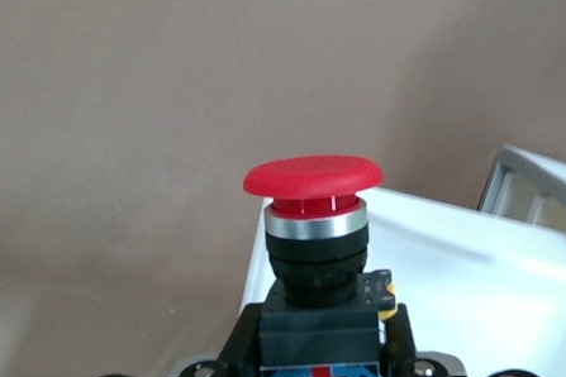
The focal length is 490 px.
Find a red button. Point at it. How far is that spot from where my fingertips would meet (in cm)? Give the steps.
Where the fingertips would meet: pixel (325, 328), depth ≈ 16.4 cm
Red button: pixel (313, 179), depth ≈ 12.9 cm
Ahead = object depth − fingertip depth = 12.9 − 16.4 = -3.5 cm
Right of the fingertips ≈ -0.1 cm
Down from the fingertips ≈ -5.2 cm
Distance = √(ahead² + right² + down²) = √((-3.5)² + (-0.1)² + (-5.2)²) = 6.3 cm
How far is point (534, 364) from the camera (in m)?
0.234
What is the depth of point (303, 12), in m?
0.353
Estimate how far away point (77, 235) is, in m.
0.391
